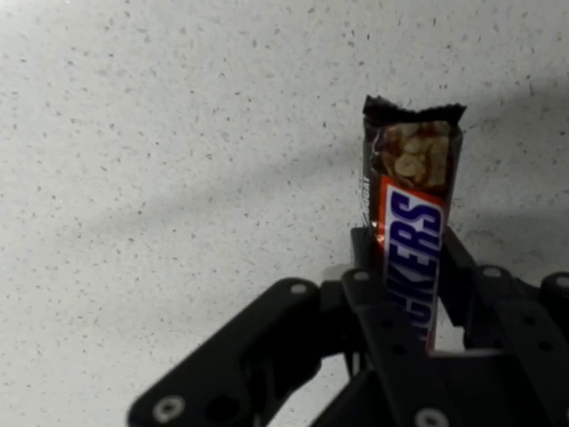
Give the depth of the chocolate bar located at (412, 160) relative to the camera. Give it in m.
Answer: about 0.132 metres
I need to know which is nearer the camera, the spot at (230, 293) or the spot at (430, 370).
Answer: the spot at (430, 370)
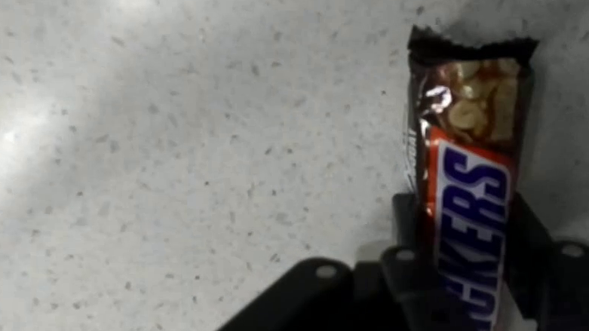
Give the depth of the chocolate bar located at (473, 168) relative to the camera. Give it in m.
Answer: about 0.136 metres
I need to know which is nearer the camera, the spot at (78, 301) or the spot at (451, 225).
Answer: the spot at (451, 225)
